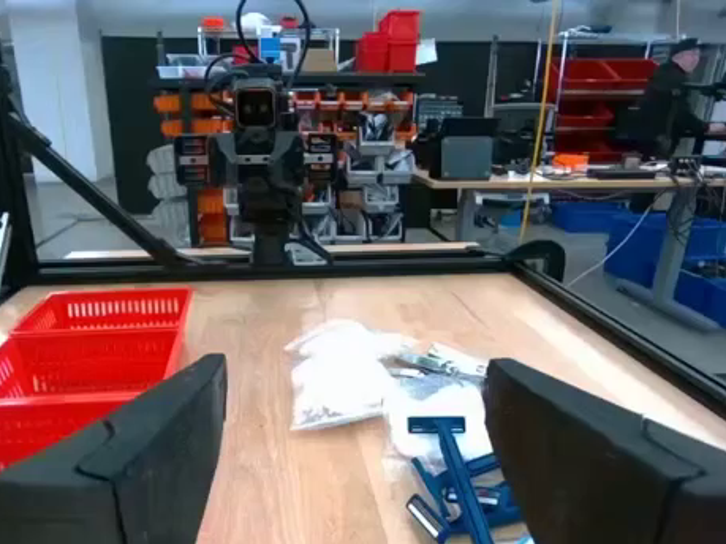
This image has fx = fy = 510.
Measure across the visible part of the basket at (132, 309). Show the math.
Real size ≈ 15.2 cm
Edges: (29, 314), (187, 306)
Apparent size = sqrt((187 - 29)^2 + (314 - 306)^2) = 158 px
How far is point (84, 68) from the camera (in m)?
4.647
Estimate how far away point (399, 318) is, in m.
0.620
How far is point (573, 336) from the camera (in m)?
0.569
